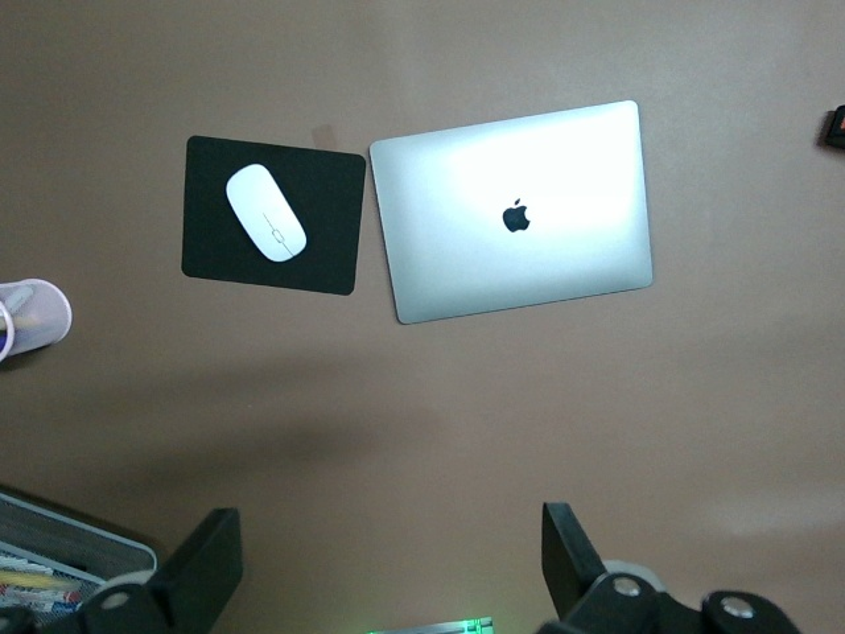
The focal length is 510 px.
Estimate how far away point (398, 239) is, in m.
0.593
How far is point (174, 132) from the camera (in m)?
0.578
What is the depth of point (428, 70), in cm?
56.5
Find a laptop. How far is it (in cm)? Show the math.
Location: (518, 211)
Opposite edges: (382, 234), (645, 192)
Apparent size = √((645 − 382)² + (234 − 192)²) = 266 px
Real size ≈ 30.4 cm
Distance = focal length × real size ÷ apparent size = 510 × 30.4 ÷ 266 = 58.3 cm
